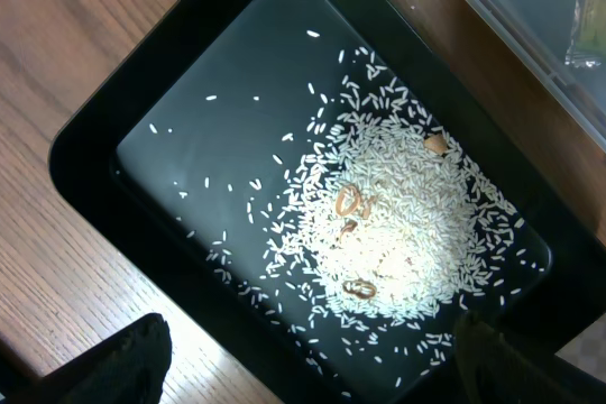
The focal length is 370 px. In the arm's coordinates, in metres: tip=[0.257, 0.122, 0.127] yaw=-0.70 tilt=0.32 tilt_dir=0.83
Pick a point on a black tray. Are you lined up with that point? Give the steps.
Black tray: pixel (128, 201)
Spot straight below the gripper: (304, 227)
Error right in the image ≈ -0.109 m
Error up in the image ≈ 0.015 m
Image right, in the arm's axes = (cos(yaw), sin(yaw)) = (cos(-0.70), sin(-0.70)) = (0.765, -0.644)
Image up, in the arm's axes = (-sin(yaw), cos(yaw)) = (0.644, 0.765)
Move = error right * image right + error up * image up = -0.109 * (0.765, -0.644) + 0.015 * (0.644, 0.765) = (-0.074, 0.082) m
Target = tip + move = (0.257, 0.122) + (-0.074, 0.082) = (0.183, 0.204) m
Length of the move = sqrt((-0.074)^2 + 0.082^2) = 0.110 m
Lined up (within 0.02 m)? 0.110 >= 0.02, so no
